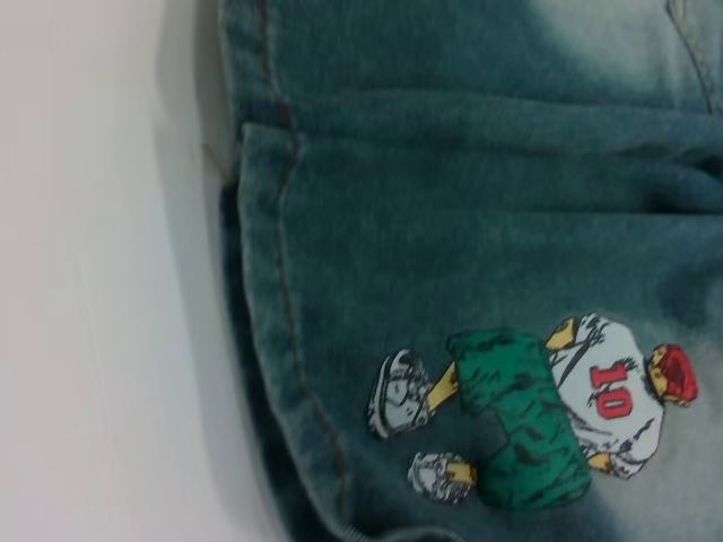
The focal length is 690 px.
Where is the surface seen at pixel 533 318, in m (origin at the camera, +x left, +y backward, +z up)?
(-0.063, -0.241, -0.016)

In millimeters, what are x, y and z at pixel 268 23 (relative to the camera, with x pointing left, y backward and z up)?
(24, -197, 71)

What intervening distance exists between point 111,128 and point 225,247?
40 millimetres

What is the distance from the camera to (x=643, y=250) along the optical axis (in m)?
0.26

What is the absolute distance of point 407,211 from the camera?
211mm

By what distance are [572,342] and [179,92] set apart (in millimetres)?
160

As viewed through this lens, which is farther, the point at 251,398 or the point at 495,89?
the point at 495,89

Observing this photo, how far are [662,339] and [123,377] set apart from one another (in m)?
0.21

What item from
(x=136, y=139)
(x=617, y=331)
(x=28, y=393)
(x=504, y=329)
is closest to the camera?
(x=28, y=393)

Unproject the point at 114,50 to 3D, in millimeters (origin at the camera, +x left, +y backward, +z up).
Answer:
(60, -175, 57)

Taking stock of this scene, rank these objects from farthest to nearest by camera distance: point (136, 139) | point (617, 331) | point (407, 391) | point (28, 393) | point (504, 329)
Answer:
point (617, 331)
point (504, 329)
point (407, 391)
point (136, 139)
point (28, 393)

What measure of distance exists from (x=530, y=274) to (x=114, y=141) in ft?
0.47

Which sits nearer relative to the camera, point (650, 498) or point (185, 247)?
point (185, 247)

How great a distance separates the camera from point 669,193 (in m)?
0.28

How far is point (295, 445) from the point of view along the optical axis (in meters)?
0.18

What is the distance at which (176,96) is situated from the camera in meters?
0.18

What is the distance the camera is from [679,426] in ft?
0.90

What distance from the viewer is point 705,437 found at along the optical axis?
0.28 m

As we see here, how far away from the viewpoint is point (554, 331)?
246 millimetres

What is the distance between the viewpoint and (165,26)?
0.18 meters

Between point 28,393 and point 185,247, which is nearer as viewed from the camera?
point 28,393

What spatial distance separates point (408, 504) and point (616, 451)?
0.10 metres

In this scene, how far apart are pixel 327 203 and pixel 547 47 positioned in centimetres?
13.7
